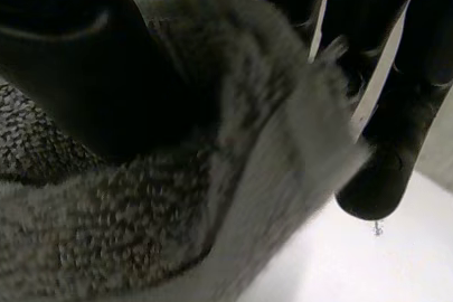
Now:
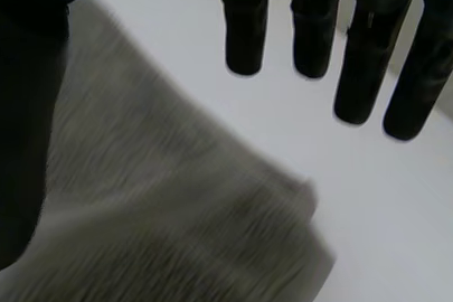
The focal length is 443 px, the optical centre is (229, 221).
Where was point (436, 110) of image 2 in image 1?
hidden
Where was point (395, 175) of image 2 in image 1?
[364, 225]
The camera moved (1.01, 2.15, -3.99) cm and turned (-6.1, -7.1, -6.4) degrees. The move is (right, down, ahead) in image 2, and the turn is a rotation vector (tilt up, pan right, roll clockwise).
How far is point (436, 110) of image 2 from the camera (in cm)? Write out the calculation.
Same point in image 1: hidden, so can't triangulate
Estimated depth ≈ 57.0 cm
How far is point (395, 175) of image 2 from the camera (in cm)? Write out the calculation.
Same point in image 1: (364, 225)
Lens distortion: small
Without the rotation = (364, 225) rotated by (6.1, 7.1, 6.4) degrees = (428, 196)
Parallax in x = 428 - 395 = 33 px
Pixels from centre = 428 - 229 = 199 px
Depth = (focal length × move right - pixels from centre × move ahead) / parallax = (443 × 1.01 - 199 × (-3.99)) / 33 = (447.43 - (-794.01)) / 33 = 1241.44 / 33 = 37.6 cm
